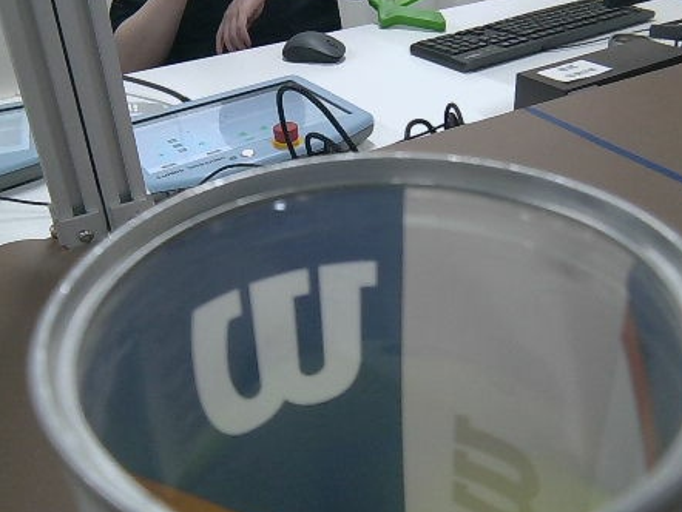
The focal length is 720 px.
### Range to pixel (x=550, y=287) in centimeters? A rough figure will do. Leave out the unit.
16

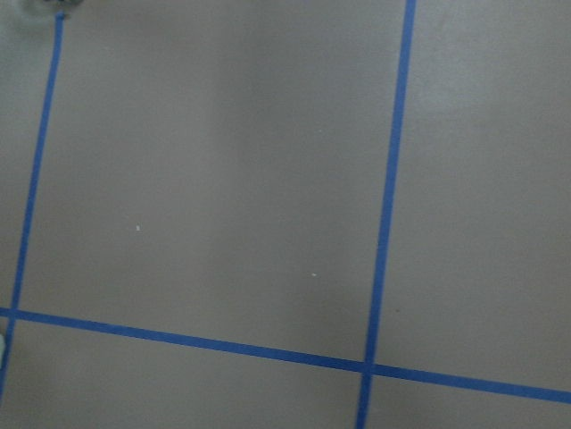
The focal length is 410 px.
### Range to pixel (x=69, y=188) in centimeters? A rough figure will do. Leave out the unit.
47

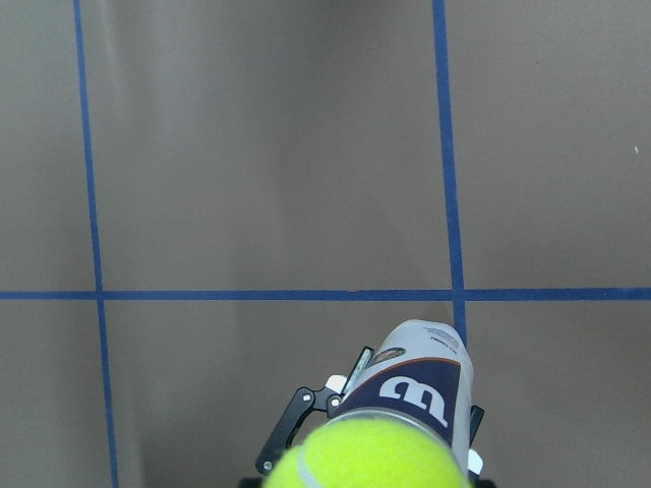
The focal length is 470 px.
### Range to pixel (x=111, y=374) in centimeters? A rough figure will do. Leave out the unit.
54

